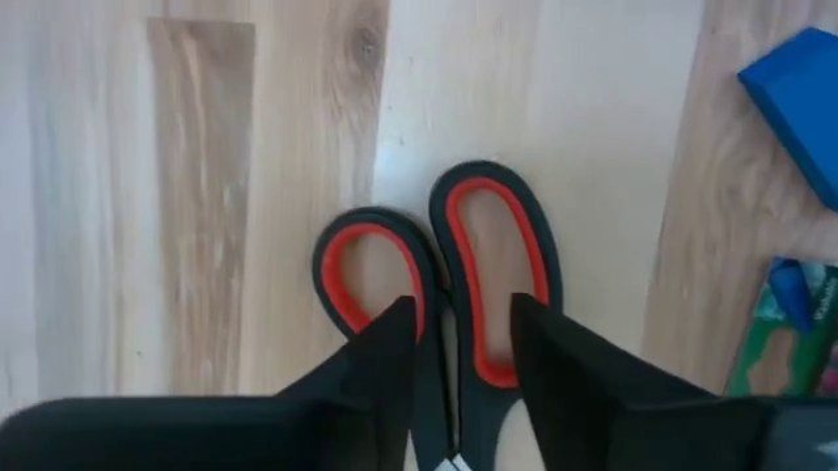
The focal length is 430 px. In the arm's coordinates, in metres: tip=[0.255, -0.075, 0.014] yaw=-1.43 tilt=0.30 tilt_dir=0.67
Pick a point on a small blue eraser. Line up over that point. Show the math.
Small blue eraser: pixel (790, 80)
Spot straight below the gripper: (466, 297)
Gap right in the image ≈ 0.084 m
Gap up in the image ≈ 0.060 m
Image right, in the arm's axes = (cos(yaw), sin(yaw)) = (cos(-1.43), sin(-1.43)) = (0.140, -0.990)
Image up, in the arm's axes = (-sin(yaw), cos(yaw)) = (0.990, 0.140)
Move = gap right * image right + gap up * image up = 0.084 * (0.140, -0.990) + 0.060 * (0.990, 0.140) = (0.071, -0.075) m
Target = tip + move = (0.255, -0.075) + (0.071, -0.075) = (0.326, -0.150) m
Length of the move = sqrt(0.071^2 + (-0.075)^2) = 0.103 m
Lined up already (within 0.02 m)? 0.103 >= 0.02, so no
